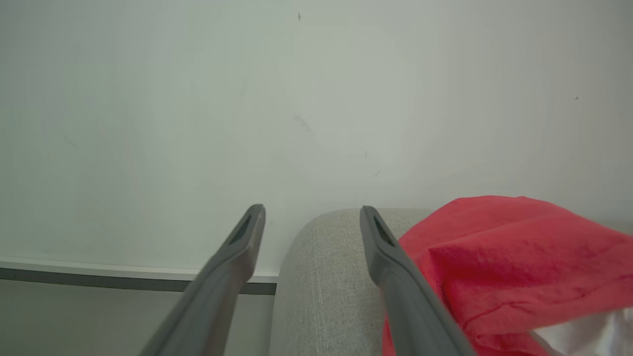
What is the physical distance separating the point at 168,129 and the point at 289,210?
10.53 inches

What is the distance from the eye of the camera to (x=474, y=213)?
181 mm

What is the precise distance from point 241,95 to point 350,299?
1.189 feet

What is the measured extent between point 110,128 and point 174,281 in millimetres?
360

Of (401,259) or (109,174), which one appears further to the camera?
(109,174)

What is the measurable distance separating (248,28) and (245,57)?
4.0 centimetres

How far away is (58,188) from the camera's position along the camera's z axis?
1.491ft

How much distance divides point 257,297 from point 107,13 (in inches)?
24.19

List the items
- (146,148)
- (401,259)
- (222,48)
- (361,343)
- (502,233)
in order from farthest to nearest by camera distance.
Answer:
(146,148)
(222,48)
(361,343)
(502,233)
(401,259)

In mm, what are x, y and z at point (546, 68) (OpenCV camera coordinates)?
(420, -235, 411)

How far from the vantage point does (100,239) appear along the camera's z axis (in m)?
0.52

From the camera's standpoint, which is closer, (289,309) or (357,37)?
(289,309)

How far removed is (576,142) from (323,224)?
0.58m

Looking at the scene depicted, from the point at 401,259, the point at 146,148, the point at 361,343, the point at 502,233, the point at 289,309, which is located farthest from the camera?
the point at 146,148

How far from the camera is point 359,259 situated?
25.9 centimetres

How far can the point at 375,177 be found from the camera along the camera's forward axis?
19.41 inches

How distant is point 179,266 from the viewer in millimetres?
564

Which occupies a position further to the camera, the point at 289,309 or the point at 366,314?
the point at 289,309

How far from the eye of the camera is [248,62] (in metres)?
0.39

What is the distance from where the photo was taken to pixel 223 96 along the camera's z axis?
40.6 centimetres

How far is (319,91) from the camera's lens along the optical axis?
0.41m

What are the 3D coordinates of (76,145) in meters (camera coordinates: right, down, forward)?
(-0.433, -0.095, 0.421)

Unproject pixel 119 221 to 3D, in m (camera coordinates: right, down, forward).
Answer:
(-0.411, 0.050, 0.499)
